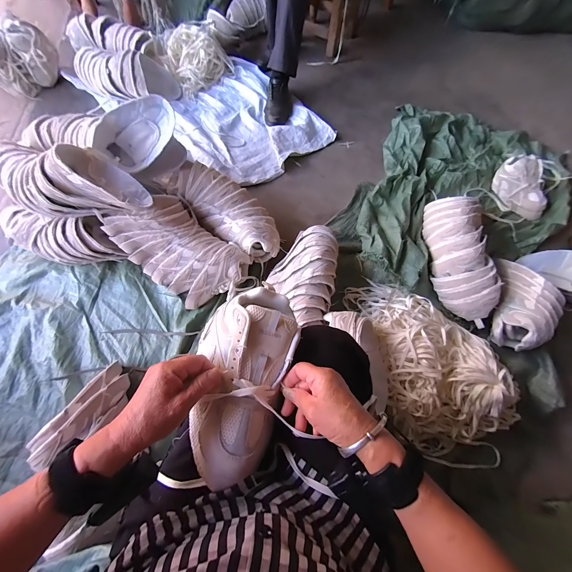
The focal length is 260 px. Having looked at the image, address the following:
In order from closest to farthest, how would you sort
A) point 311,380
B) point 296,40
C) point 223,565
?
point 223,565, point 311,380, point 296,40

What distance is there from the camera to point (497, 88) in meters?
1.349

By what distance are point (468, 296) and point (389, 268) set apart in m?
0.235

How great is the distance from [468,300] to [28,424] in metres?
1.263

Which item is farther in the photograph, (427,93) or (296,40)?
(427,93)

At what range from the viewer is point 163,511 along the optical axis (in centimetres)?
32.4

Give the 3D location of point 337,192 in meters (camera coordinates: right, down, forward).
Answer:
(0.208, -0.375, 1.062)

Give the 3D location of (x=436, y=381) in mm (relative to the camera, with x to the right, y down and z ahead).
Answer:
(379, 241, 664)

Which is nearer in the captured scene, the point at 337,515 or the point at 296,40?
the point at 337,515

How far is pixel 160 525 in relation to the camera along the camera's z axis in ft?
1.010

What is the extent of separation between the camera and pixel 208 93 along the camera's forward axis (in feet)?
4.202

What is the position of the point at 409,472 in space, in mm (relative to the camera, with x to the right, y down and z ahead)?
(121, 184, 260)

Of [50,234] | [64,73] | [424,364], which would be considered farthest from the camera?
[64,73]

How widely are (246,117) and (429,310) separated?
1137mm

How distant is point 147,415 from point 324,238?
2.068 feet

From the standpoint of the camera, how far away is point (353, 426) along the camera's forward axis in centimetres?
27.9

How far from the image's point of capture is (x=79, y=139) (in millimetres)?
753

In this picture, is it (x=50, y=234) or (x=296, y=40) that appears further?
(x=296, y=40)

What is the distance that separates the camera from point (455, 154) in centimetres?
112.0

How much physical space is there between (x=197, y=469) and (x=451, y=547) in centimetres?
27.5

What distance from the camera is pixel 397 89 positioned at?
4.569 feet

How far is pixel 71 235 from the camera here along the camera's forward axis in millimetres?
757

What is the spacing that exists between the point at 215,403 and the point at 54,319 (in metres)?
0.757
